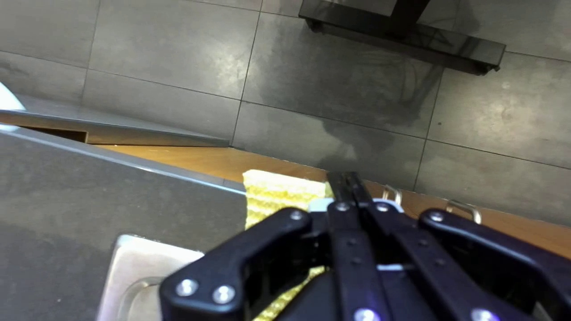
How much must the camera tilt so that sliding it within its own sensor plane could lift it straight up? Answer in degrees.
80°
